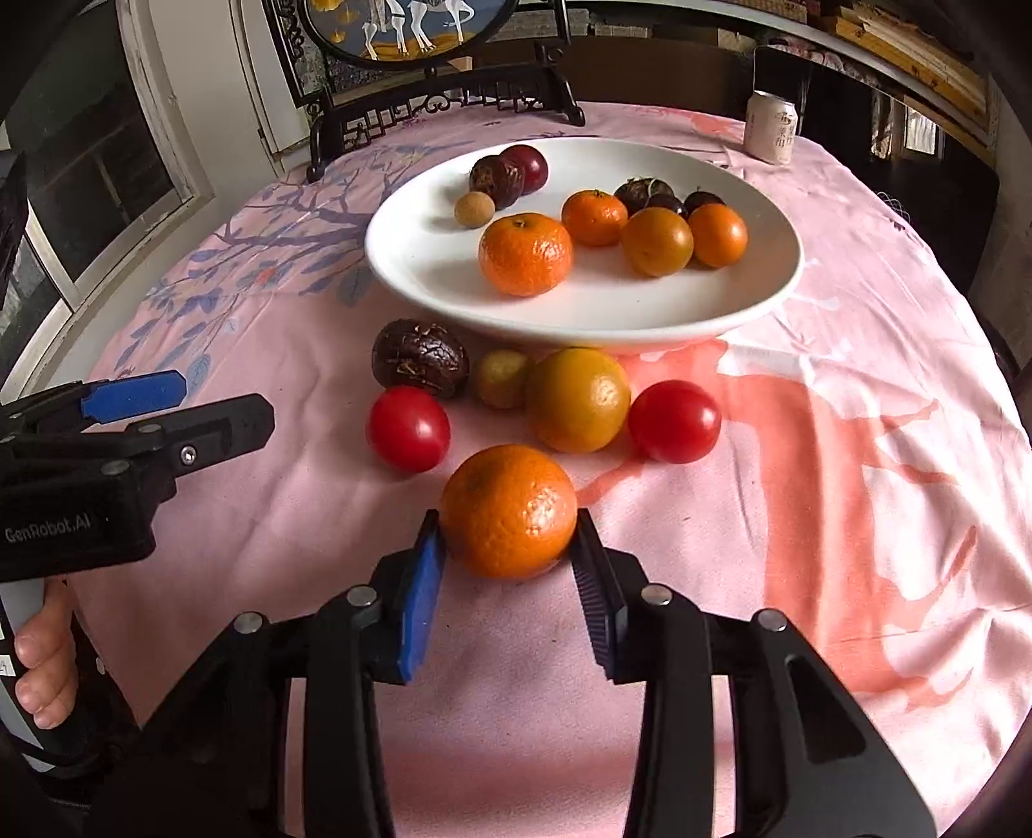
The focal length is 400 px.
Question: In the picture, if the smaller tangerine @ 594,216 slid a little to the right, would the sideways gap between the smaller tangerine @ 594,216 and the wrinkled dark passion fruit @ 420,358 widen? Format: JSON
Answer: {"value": "yes"}

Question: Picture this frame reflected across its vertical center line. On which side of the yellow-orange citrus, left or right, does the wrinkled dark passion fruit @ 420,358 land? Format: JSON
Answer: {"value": "right"}

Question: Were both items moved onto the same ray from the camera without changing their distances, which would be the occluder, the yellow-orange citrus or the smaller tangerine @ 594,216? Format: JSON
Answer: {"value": "the yellow-orange citrus"}

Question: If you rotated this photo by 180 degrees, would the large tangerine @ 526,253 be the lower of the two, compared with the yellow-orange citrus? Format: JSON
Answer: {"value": "yes"}

